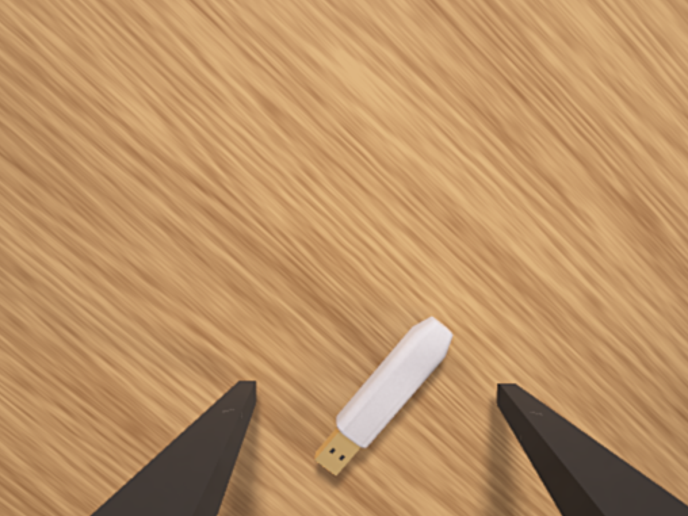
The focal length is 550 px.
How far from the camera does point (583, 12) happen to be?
0.15 m

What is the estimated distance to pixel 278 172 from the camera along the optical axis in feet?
0.51

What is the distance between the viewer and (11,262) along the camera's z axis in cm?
15.7

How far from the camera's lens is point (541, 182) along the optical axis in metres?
0.15

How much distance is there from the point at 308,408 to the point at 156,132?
0.09 m

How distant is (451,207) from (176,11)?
91mm

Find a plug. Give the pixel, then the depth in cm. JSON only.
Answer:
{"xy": [385, 393], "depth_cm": 15.4}

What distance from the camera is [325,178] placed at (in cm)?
15.4

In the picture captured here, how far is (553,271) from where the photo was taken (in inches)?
6.26

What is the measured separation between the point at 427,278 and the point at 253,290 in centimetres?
5.0

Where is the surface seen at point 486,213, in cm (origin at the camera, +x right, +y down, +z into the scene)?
(4.1, -1.3, 15.6)

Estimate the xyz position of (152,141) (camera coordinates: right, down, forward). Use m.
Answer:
(-0.053, -0.032, 0.152)

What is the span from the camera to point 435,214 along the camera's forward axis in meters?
0.16

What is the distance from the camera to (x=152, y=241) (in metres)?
0.16

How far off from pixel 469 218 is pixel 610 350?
0.06 metres
